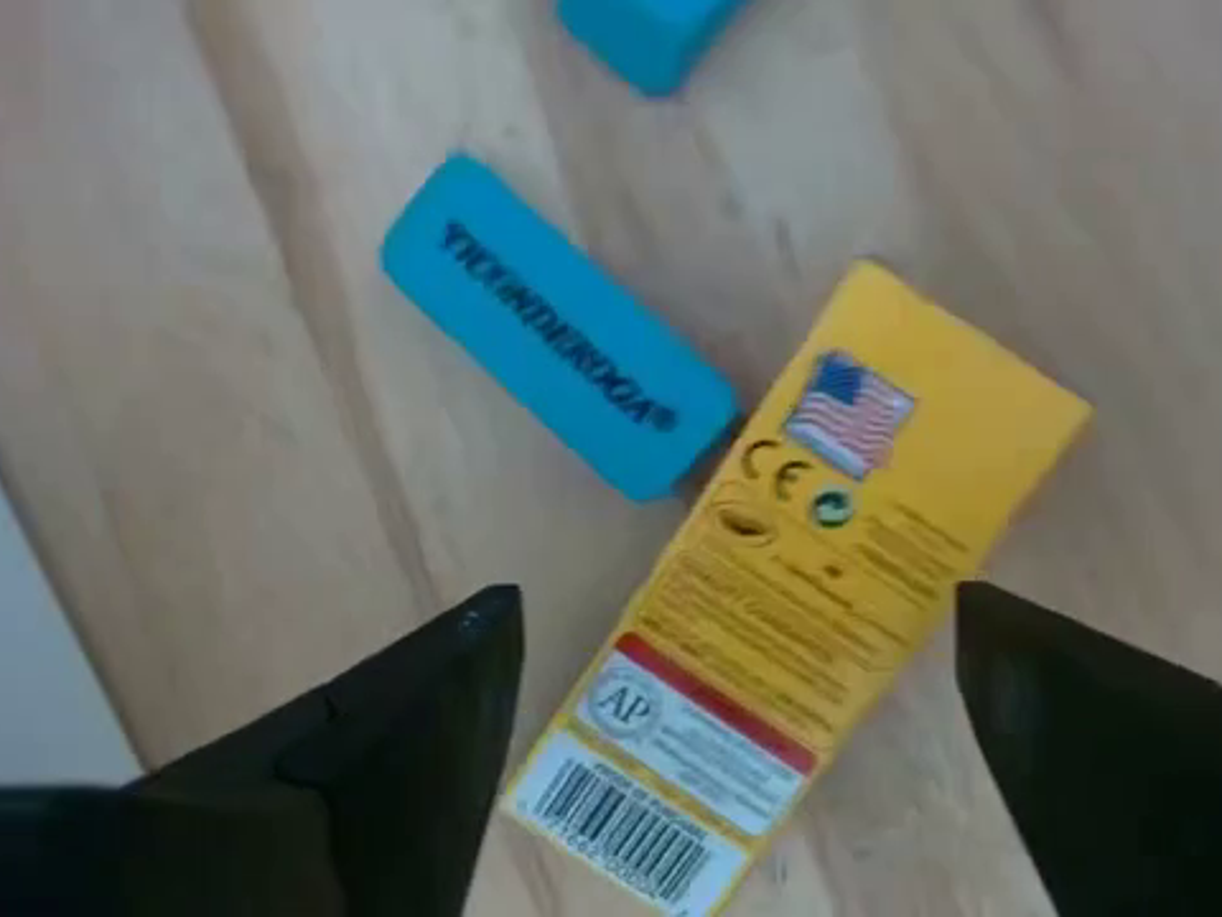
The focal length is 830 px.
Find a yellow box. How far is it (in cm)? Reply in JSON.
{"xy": [866, 403], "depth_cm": 10.4}
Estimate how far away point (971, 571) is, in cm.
10.4
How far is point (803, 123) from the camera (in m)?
0.116
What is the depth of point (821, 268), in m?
0.118
